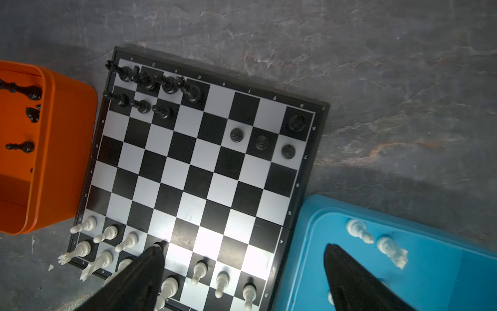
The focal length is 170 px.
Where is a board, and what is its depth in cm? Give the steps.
Position in the image: (189, 188)
Opposite edges: (89, 162), (295, 218)
Apparent size = sqrt((295 - 89)**2 + (218 - 162)**2) = 213 px
Actual size ~ 27.5 cm
Depth = focal length * actual size / apparent size = 170 * 27.5 / 213 = 21.9 cm
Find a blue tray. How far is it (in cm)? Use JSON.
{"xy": [447, 277], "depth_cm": 19.6}
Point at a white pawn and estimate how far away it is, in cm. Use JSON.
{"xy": [88, 224], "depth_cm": 22.6}
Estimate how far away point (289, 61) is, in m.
0.22
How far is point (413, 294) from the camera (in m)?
0.20
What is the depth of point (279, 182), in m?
0.20
